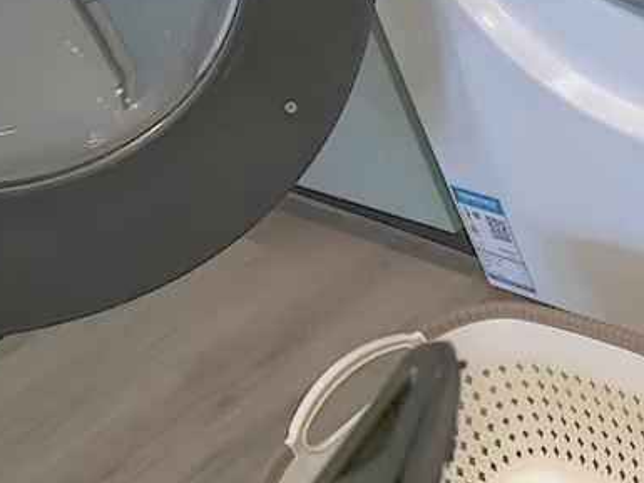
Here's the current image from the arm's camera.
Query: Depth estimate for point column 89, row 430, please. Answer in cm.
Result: 95.5
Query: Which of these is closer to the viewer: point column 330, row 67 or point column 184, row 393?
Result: point column 330, row 67
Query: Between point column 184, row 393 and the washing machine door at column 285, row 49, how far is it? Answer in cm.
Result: 49.2
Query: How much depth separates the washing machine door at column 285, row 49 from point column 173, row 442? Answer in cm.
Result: 32.8
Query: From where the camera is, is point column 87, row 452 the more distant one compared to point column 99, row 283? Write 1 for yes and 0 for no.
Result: 1
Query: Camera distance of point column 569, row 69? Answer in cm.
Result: 54.1
